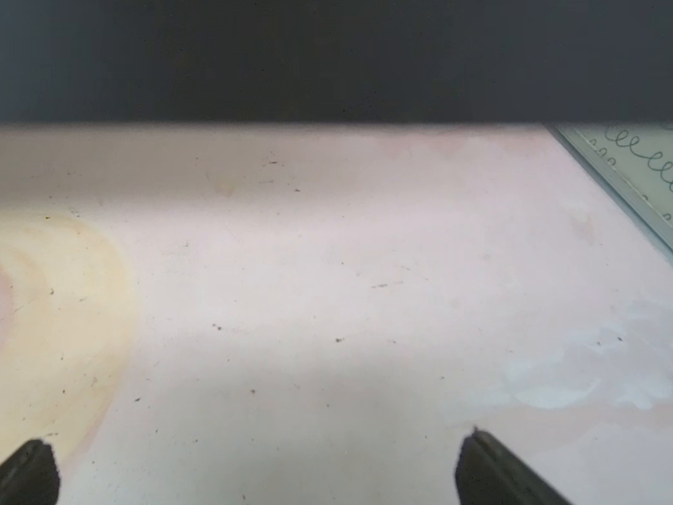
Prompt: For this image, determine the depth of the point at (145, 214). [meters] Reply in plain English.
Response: The point at (145, 214) sits 0.231 m from the camera.

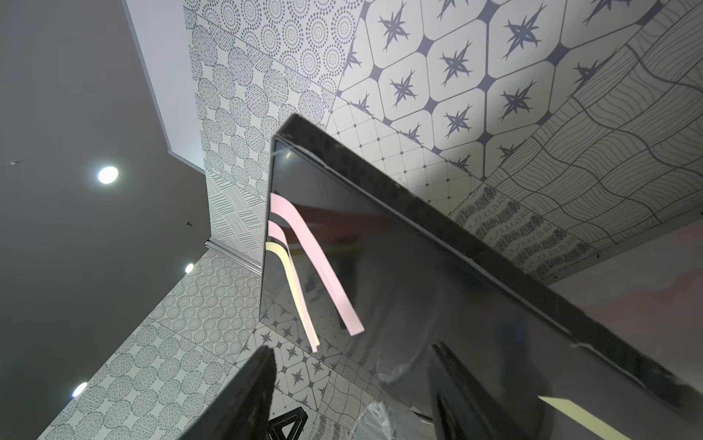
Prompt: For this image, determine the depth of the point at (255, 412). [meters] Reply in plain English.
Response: The point at (255, 412) sits 0.077 m from the camera.

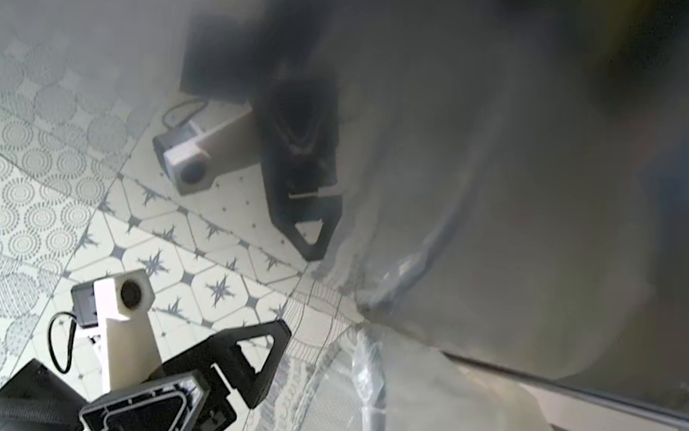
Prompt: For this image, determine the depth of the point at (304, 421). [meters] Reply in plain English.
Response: The point at (304, 421) sits 0.480 m from the camera.

